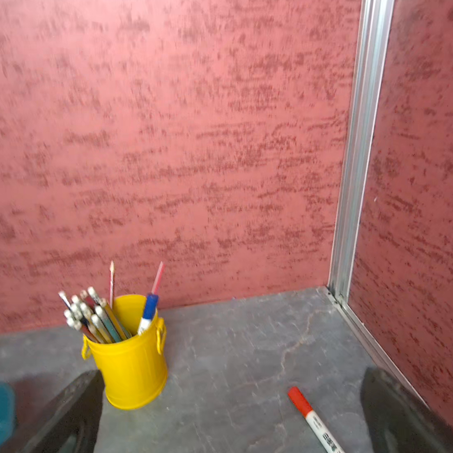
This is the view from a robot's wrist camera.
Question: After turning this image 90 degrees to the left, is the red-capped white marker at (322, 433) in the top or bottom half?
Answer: top

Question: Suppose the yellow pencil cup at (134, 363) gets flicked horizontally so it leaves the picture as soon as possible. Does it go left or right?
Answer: left

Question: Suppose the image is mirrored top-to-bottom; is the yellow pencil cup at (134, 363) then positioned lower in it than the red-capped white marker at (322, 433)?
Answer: yes

